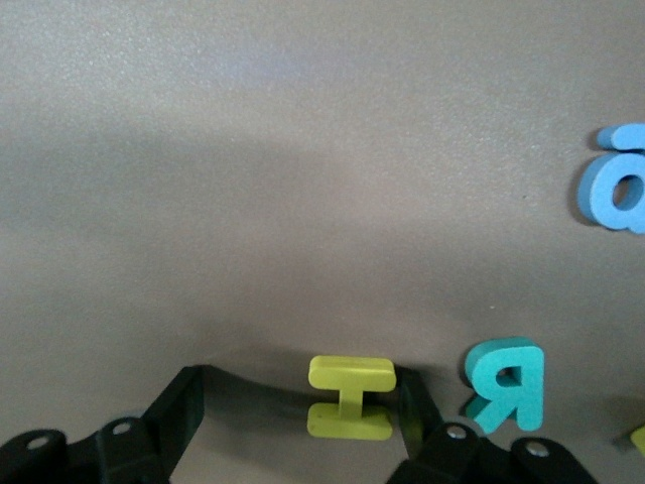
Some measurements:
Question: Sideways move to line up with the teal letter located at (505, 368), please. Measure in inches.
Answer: Right by 3.0in.

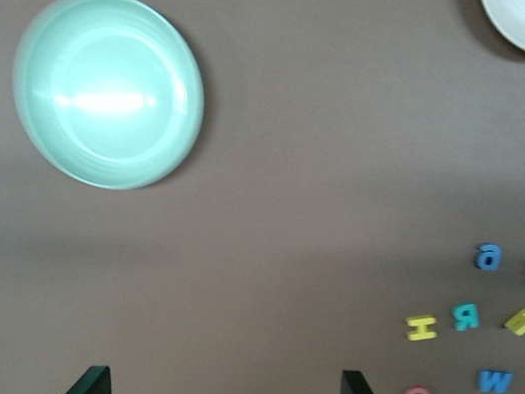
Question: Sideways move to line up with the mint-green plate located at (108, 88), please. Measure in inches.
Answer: Left by 5.9in.

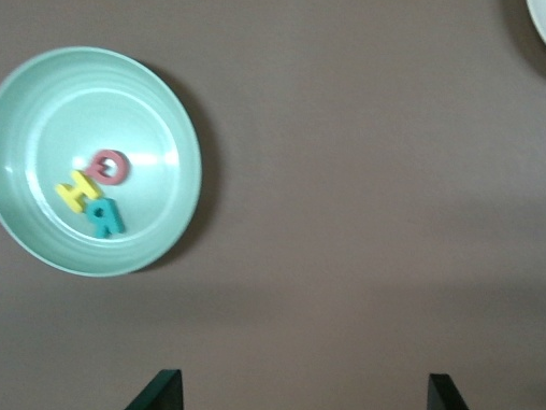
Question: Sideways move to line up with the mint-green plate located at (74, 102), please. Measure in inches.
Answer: Left by 8.8in.

